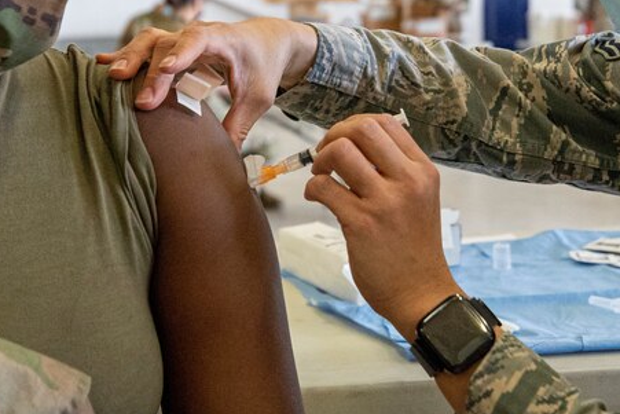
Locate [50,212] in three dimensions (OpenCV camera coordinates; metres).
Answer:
(-0.25, 0.01, 1.12)

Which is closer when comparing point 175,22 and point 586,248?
point 586,248

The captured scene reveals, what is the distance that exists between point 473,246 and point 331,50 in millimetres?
832

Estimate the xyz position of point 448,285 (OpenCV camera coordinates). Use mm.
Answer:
(145, 81, 1236)

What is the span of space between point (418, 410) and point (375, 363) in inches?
3.8

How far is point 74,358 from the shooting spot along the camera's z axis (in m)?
1.08

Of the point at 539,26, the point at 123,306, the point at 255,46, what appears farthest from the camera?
the point at 539,26

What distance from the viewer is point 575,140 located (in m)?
1.66

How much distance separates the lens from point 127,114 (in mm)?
1188

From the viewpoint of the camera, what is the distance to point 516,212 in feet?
19.1

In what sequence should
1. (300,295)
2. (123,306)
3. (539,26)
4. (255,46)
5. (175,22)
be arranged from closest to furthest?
(123,306), (255,46), (300,295), (175,22), (539,26)

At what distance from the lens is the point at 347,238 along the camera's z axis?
1.28 metres

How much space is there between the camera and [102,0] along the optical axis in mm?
10083

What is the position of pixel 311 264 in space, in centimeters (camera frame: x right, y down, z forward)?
(0, 10, 202)

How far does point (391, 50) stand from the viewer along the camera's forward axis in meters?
1.70

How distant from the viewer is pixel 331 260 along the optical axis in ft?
6.46

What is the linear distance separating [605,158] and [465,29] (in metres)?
8.84

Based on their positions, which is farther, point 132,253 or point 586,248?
point 586,248

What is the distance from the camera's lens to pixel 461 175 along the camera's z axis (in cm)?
747

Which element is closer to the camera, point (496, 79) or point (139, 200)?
point (139, 200)

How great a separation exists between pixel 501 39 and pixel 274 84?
9298 millimetres

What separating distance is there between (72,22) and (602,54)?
29.3 feet

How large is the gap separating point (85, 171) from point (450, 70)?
707 millimetres
